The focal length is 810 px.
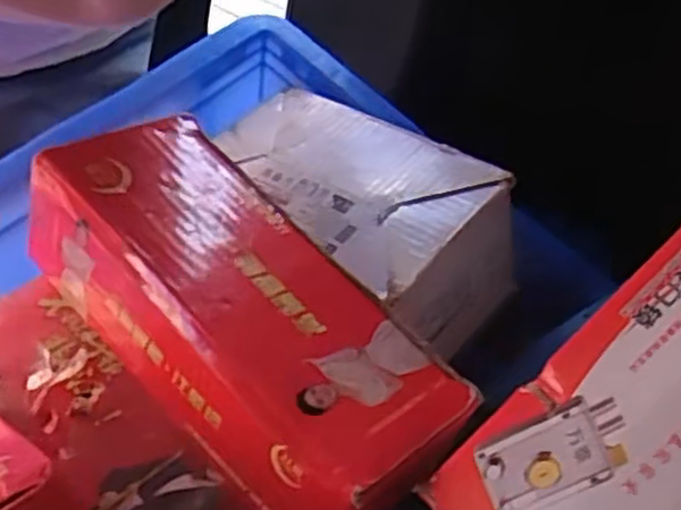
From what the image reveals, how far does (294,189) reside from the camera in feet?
1.155

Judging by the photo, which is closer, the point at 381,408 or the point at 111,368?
the point at 381,408

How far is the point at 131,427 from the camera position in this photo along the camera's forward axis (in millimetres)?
303

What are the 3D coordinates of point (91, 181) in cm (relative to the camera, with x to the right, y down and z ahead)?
(-8.5, -2.5, 29.2)

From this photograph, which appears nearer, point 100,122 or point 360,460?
point 360,460

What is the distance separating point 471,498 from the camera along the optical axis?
9.32 inches

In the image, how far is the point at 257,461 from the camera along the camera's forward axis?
0.256 m

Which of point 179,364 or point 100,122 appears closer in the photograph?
point 179,364

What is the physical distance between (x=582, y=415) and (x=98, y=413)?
17.5cm

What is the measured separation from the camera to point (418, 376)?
0.899 feet

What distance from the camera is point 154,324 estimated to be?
10.84 inches

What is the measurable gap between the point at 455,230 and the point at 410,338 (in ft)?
0.187

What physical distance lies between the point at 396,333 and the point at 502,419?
5.3 cm

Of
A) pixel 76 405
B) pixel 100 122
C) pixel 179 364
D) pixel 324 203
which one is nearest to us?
pixel 179 364

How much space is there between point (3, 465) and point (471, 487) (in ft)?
0.448

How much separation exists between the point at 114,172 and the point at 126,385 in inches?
3.10

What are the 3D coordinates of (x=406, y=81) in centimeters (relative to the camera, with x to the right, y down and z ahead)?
(3.7, -9.7, 45.4)

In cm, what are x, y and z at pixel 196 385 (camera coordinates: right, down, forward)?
(-4.6, 4.2, 26.7)

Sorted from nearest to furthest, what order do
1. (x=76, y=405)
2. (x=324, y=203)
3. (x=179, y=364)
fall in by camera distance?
(x=179, y=364)
(x=76, y=405)
(x=324, y=203)

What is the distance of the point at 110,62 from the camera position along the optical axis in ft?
1.807

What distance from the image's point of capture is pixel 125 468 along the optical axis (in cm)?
29.6

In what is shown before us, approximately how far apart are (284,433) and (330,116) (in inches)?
7.20

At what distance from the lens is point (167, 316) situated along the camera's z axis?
27.1cm
